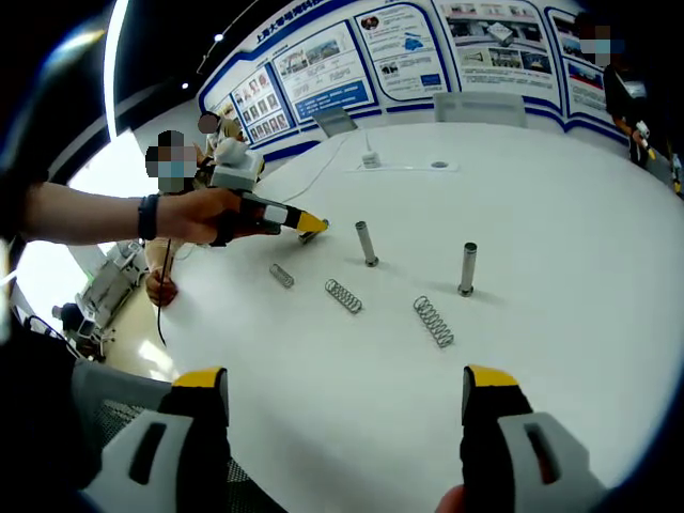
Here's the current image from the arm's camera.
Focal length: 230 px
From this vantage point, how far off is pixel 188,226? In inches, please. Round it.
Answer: Roughly 9 in from the viewpoint.
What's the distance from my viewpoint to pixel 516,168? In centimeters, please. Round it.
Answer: It's about 35 cm away.
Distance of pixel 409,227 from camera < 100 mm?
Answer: No.
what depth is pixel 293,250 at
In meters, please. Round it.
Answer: I'd estimate 0.35 m.
